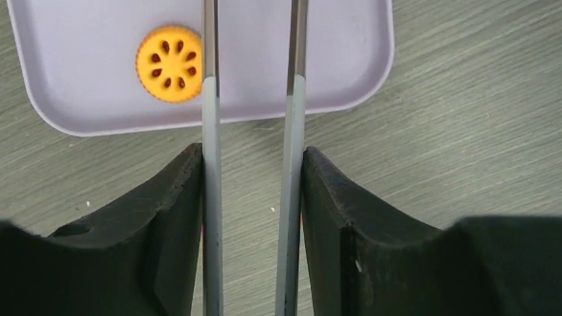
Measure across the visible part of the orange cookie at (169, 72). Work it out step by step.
True size ≈ 4.6 cm
Edges: (169, 25), (169, 102)
Apparent size = 102 − 25 = 77 px
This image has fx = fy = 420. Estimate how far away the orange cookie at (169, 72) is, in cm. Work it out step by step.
Depth = focal length × true size / apparent size = 420 × 4.6 / 77 = 25.1 cm
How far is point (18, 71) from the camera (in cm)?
26.7
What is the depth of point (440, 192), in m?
0.257
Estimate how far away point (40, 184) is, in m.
0.280
